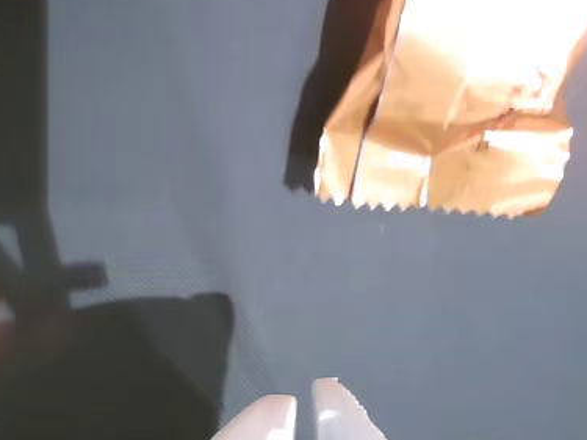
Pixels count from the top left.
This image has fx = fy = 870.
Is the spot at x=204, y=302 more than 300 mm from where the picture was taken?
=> no
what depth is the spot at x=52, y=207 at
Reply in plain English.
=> About 156 mm.
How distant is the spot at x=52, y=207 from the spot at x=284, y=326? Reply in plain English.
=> approx 49 mm
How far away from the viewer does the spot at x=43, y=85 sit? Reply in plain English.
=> Somewhere near 153 mm.
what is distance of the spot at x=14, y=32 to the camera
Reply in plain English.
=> It's roughly 152 mm from the lens.
